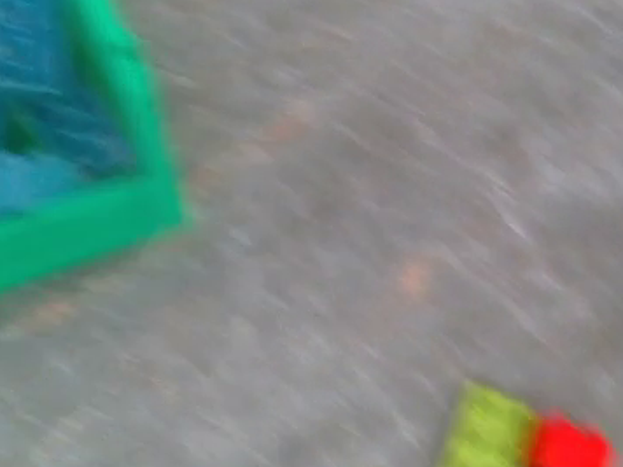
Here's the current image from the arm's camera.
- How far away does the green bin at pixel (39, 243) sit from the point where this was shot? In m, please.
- around 0.28 m
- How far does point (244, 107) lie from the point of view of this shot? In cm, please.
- around 35 cm
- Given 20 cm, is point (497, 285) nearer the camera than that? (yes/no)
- no
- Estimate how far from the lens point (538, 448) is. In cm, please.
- around 28 cm
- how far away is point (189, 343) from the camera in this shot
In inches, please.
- around 12 in
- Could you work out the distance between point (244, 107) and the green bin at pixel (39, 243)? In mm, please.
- around 122 mm
